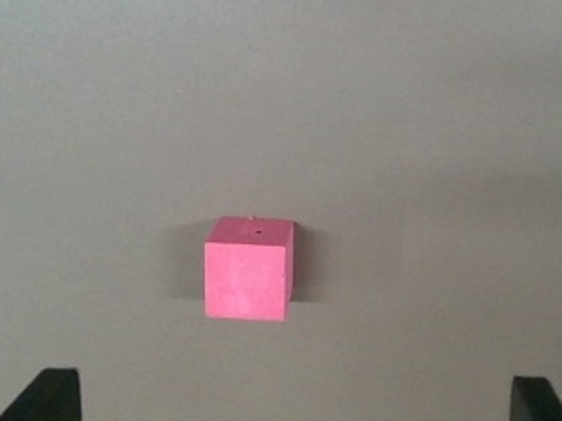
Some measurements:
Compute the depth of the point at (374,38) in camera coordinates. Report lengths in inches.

approx. 21.3 in

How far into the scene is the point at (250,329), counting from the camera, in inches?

approx. 24.5 in

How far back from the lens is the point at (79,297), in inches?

approx. 24.8 in

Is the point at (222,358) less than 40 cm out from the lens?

nope

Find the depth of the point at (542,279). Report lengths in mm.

approx. 582 mm

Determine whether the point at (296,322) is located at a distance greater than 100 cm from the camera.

nope

